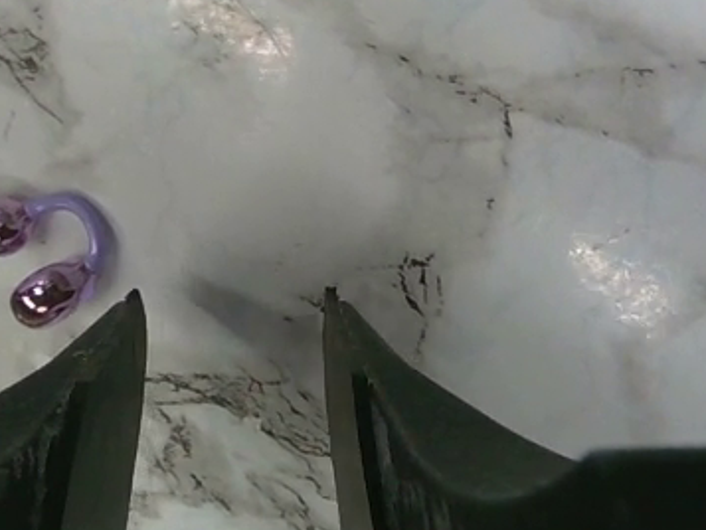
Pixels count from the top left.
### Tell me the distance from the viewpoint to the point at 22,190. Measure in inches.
~6.3 inches.

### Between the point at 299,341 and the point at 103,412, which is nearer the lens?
The point at 103,412.

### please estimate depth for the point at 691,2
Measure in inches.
~5.0 inches.

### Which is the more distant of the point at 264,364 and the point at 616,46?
The point at 264,364.

